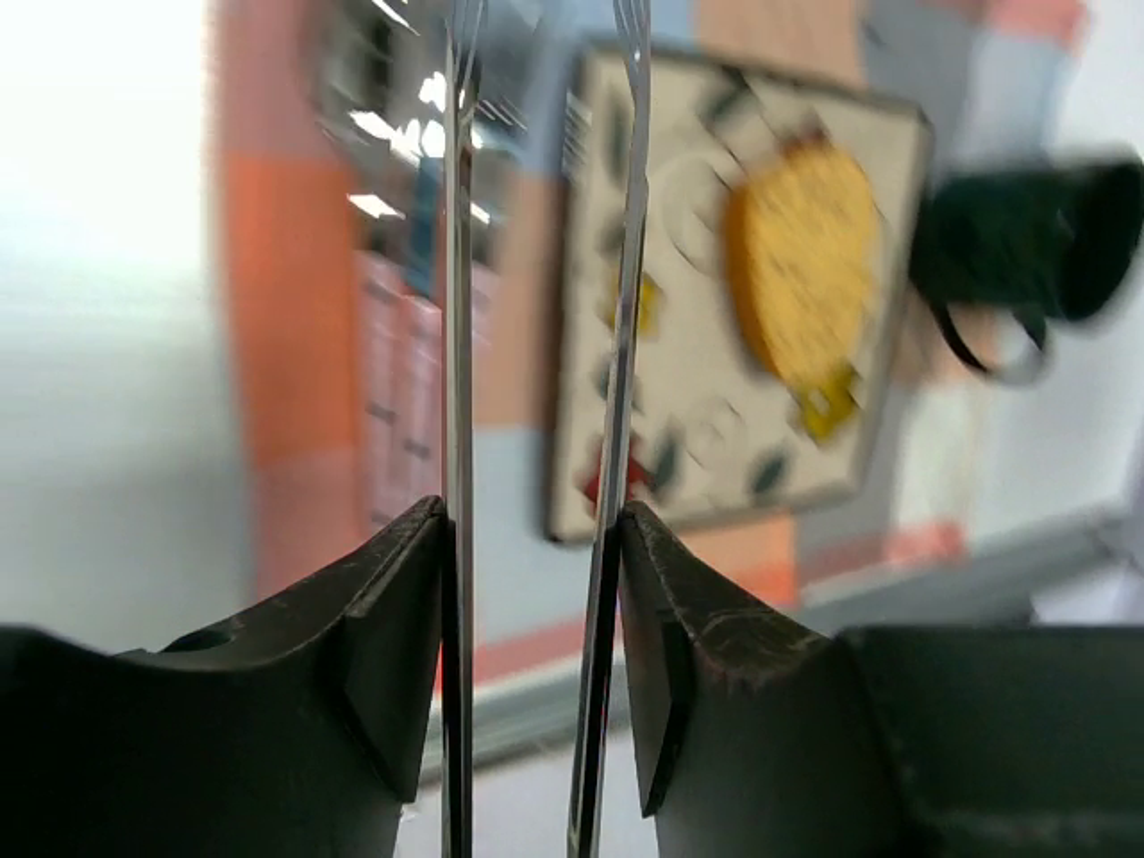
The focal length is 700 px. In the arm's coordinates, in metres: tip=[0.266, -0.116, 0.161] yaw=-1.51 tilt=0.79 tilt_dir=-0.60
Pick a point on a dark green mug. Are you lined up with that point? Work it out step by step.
Dark green mug: pixel (1034, 242)
Where the gripper would land if lowered vertically: (350, 389)
Offset right in the picture ≈ 0.323 m
Offset up in the picture ≈ 0.052 m
Picture right, in the arm's axes = (cos(yaw), sin(yaw)) = (cos(-1.51), sin(-1.51)) = (0.061, -0.998)
Picture up, in the arm's axes = (-sin(yaw), cos(yaw)) = (0.998, 0.061)
Move = offset right × picture right + offset up × picture up = 0.323 × (0.061, -0.998) + 0.052 × (0.998, 0.061) = (0.072, -0.319) m
Goal = tip + move = (0.266, -0.116) + (0.072, -0.319) = (0.338, -0.435) m
Length of the move = √(0.072² + (-0.319)²) = 0.327 m
Lined up (within 0.02 m)? 0.327 ≥ 0.02, so no
